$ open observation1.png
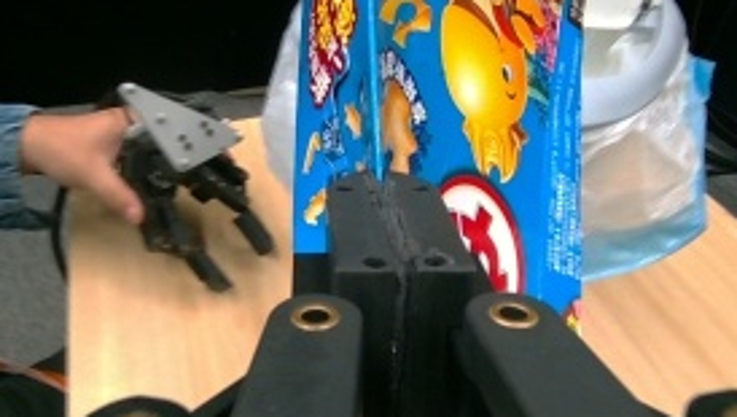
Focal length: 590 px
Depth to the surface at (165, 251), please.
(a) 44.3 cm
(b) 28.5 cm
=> a
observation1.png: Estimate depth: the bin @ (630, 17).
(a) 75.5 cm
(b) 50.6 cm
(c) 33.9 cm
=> c
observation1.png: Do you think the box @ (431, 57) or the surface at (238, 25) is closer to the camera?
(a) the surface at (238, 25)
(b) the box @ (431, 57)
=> b
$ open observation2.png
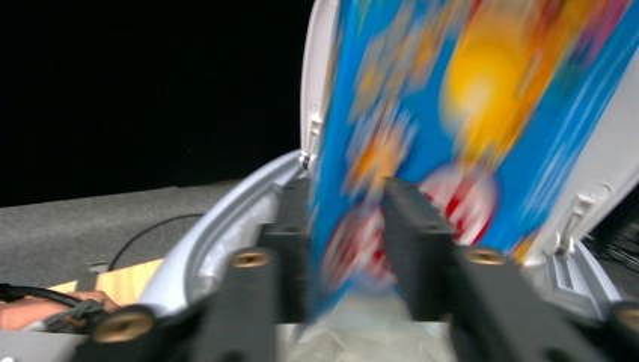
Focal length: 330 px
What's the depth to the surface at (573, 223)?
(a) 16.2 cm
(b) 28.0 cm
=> a
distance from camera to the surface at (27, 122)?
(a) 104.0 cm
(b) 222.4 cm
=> a
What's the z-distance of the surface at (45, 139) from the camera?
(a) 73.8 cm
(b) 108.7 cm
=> b
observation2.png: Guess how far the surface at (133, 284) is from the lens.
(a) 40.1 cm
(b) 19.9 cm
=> a
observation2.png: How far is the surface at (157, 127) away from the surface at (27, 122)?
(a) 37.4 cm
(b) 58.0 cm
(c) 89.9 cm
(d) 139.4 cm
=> a
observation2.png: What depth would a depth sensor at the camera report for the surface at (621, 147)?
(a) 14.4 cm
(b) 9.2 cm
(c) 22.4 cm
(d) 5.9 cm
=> a
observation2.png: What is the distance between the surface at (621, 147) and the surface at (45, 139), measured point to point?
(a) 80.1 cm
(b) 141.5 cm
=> b
